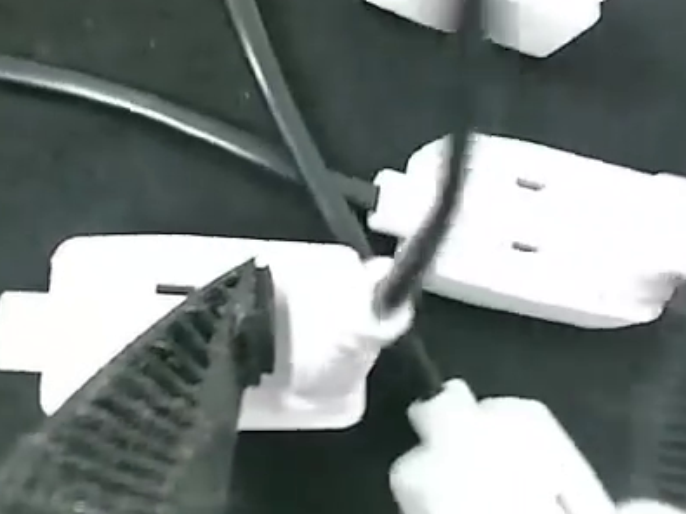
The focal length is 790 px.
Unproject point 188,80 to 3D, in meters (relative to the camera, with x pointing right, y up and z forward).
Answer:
(-0.028, 0.032, 0.140)

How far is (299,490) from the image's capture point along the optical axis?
13.6 centimetres

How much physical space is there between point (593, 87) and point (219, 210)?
0.276ft

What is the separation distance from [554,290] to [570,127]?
0.043 metres

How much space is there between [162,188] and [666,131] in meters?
0.107

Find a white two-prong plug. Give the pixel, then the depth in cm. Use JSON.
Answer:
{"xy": [110, 285], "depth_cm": 12.0}

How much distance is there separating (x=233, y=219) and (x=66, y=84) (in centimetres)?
3.6

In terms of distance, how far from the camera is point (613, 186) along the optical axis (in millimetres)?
134

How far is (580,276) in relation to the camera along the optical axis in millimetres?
135

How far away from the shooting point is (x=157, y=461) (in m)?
0.090

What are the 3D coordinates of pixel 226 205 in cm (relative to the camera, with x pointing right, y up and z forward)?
(-2.1, 0.9, 13.9)

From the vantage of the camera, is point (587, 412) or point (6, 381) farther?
point (587, 412)

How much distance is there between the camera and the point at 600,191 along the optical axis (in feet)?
0.439

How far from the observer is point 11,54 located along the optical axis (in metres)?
0.132

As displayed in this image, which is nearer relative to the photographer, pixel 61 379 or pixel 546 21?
pixel 61 379

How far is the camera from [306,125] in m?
0.146

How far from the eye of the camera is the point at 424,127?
0.500 feet
